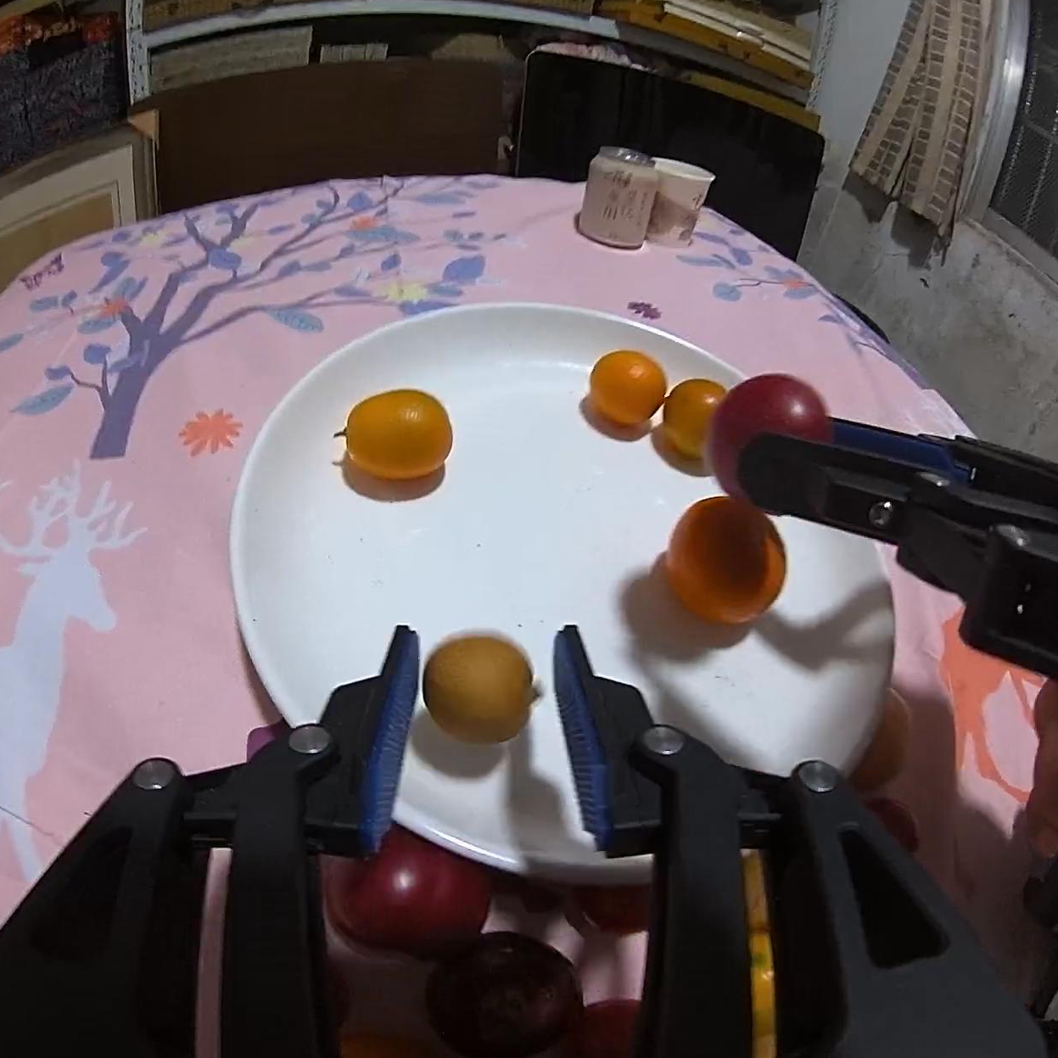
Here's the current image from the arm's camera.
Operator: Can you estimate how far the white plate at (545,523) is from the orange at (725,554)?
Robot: 7.2 cm
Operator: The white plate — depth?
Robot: 20.3 cm
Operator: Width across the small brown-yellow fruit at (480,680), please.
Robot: 2.4 cm
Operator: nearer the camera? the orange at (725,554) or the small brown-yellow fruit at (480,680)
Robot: The small brown-yellow fruit
